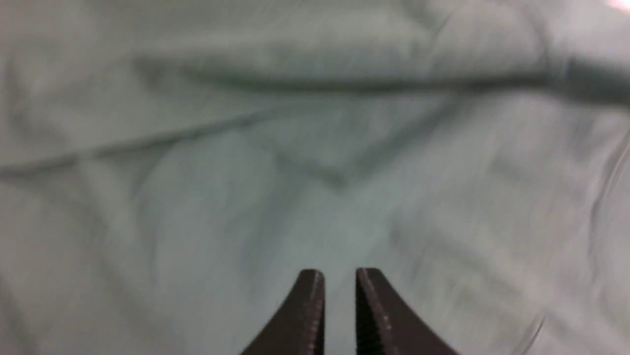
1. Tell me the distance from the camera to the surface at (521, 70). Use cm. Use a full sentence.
The estimated depth of the surface at (521, 70) from the camera is 28.4 cm.
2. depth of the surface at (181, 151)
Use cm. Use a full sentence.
The camera is separated from the surface at (181, 151) by 29.1 cm.
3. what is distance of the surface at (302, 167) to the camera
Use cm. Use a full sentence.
The picture puts the surface at (302, 167) at a depth of 28.0 cm.
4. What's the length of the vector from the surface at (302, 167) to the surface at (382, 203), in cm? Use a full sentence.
Going straight from the surface at (302, 167) to the surface at (382, 203) covers 5.5 cm.
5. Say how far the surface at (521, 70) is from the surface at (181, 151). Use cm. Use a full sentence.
The straight-line distance between the surface at (521, 70) and the surface at (181, 151) is 22.3 cm.
